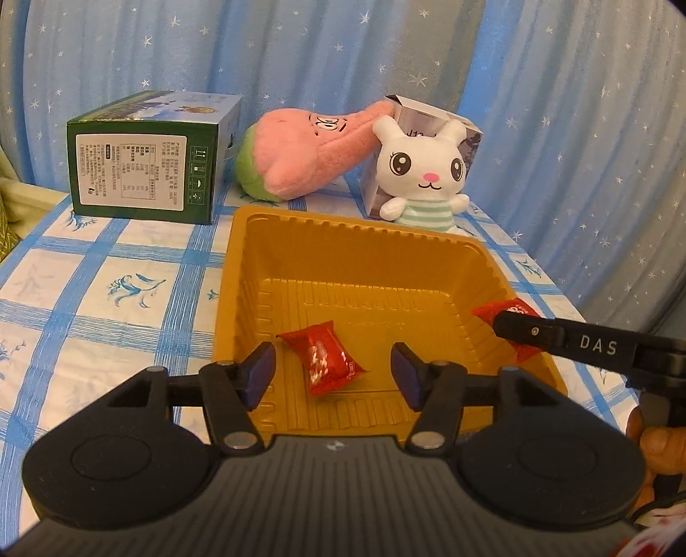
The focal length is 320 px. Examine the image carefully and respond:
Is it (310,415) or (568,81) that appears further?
(568,81)

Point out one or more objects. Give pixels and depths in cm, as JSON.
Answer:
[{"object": "red foil-wrapped snack packet", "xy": [327, 357], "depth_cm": 22.8}, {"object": "shallow mustard-yellow plastic tray", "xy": [240, 274], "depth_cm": 22.5}, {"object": "green-and-white cardboard carton", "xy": [145, 171], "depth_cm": 31.2}, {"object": "blue star-patterned curtain", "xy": [557, 128], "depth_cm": 55.8}]

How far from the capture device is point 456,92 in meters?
0.56

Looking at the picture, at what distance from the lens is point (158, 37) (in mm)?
490

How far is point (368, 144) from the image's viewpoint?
42.6 centimetres

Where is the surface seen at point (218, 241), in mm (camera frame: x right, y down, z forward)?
(-135, -35, 353)

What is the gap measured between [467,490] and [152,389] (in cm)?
8.3

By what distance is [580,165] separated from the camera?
1.910 ft

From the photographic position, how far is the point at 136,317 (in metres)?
0.24

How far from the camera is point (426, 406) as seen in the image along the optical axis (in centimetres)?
7.3

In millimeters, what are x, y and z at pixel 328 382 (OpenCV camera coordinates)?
(-5, 79, 218)

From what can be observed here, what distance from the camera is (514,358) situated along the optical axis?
26.1cm

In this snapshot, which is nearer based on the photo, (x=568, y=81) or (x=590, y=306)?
(x=568, y=81)

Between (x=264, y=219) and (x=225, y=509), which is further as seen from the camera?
(x=264, y=219)

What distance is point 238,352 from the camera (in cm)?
18.6

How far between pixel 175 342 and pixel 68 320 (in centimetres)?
11.1

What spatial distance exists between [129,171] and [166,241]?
9.9cm

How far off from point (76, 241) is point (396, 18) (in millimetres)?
642
